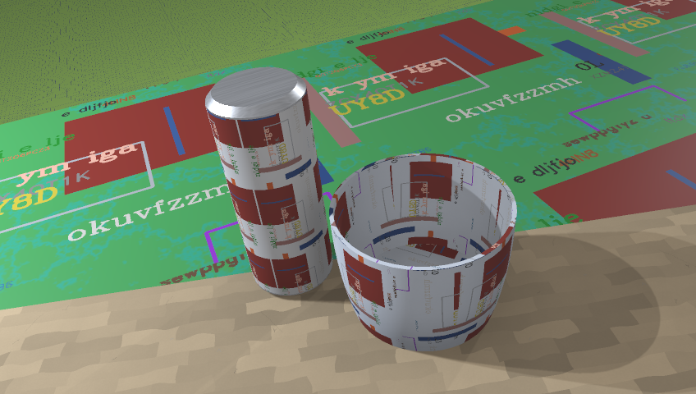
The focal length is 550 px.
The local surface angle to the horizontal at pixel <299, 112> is 90°.
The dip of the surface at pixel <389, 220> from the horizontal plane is 83°.
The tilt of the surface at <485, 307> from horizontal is 83°.
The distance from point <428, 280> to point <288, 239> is 9 cm.
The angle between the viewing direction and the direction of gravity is 53°.
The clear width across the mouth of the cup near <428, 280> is 10 cm.
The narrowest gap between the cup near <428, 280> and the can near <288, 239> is 1 cm.
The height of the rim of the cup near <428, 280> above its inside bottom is 7 cm.
